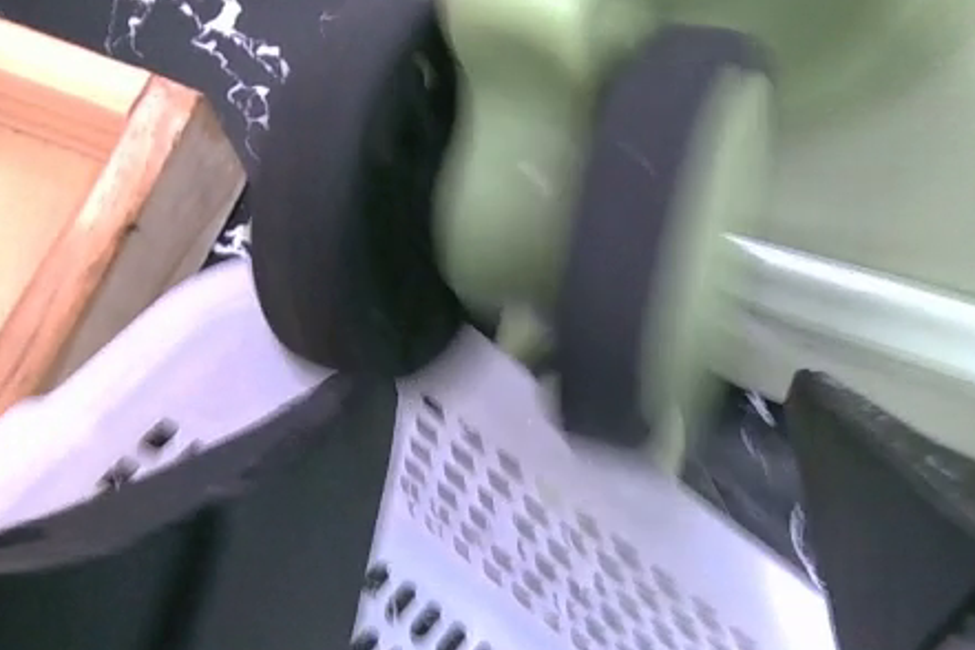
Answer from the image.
Q: How much left-right adjustment before the fingers are lined up with the caster wheel located at <673, 182>?
A: right: 0.4 inches
